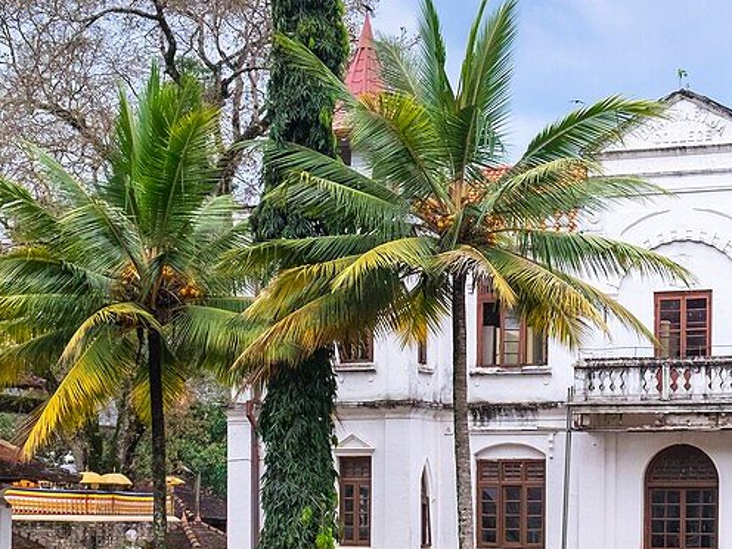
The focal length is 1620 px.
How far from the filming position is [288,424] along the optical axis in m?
21.2

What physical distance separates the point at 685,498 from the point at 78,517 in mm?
10816

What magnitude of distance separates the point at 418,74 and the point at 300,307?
3.21 meters

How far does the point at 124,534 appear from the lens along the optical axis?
34746 mm

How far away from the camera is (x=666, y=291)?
87.2 ft

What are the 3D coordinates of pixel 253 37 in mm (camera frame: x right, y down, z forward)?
(-2255, -4750, 33014)

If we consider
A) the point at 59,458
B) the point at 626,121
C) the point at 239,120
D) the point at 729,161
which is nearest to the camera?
the point at 626,121

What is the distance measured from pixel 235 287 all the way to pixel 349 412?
5.68 meters

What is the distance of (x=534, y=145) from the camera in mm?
19937

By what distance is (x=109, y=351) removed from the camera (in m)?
20.8

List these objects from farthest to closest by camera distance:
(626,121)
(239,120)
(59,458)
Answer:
1. (59,458)
2. (239,120)
3. (626,121)

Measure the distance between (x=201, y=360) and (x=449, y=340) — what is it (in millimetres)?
7526

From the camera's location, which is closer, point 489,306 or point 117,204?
point 117,204

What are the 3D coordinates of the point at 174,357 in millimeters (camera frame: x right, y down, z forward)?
(-2538, 1114, 21678)

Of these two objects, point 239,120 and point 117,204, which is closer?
point 117,204

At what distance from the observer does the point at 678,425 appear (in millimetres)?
25297

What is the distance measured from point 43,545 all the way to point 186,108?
52.7 ft

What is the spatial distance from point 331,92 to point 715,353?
29.2 ft

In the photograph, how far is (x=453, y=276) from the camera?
65.4 ft

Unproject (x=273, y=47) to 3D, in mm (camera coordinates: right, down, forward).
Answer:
(-1188, -2933, 21289)

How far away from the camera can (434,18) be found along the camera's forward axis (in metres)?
19.9

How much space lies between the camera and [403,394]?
27187mm

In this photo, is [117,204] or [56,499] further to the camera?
[56,499]
